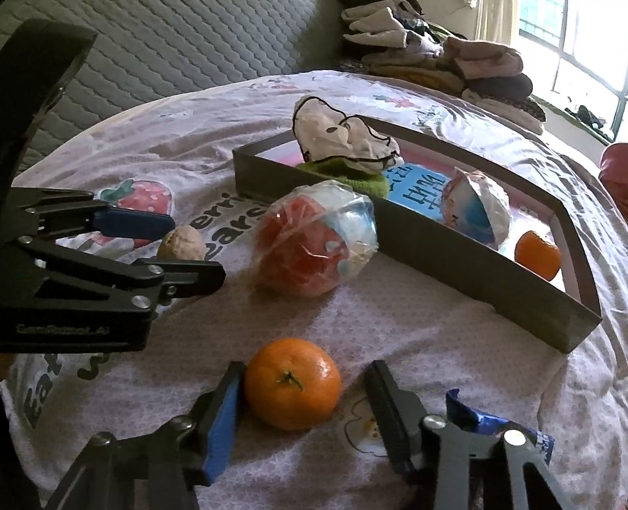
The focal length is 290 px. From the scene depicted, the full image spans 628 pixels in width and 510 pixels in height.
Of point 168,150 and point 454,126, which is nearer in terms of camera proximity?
point 168,150

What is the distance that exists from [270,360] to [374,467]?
0.202 feet

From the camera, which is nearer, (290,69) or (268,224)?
(268,224)

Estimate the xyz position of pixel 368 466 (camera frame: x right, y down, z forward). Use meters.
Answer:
(0.022, 0.082, 0.088)

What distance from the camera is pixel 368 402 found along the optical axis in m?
0.11

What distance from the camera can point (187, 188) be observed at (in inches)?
9.27

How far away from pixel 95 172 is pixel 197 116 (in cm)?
21.9

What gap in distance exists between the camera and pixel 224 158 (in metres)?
0.29

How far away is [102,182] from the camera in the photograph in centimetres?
23.2

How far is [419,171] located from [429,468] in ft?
0.96

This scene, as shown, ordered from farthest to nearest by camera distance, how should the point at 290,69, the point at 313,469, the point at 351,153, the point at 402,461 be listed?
1. the point at 290,69
2. the point at 351,153
3. the point at 313,469
4. the point at 402,461

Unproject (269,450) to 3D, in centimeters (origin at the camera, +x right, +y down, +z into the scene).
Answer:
(-1.7, 7.5, 9.0)

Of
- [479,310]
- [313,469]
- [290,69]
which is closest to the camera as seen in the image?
[313,469]

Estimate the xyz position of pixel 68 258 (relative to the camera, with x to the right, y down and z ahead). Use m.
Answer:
(-0.093, -0.003, 0.078)

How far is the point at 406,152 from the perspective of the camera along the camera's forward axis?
0.33 metres

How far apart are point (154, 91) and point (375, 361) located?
823 mm

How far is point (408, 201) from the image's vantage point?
0.23 m

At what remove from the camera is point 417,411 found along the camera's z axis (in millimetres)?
75

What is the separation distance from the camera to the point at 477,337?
0.431 feet

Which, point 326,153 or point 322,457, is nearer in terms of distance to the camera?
point 322,457

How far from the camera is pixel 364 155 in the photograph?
0.660 feet

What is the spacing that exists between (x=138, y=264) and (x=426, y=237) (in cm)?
15.3

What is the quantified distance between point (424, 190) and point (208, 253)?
0.654 feet
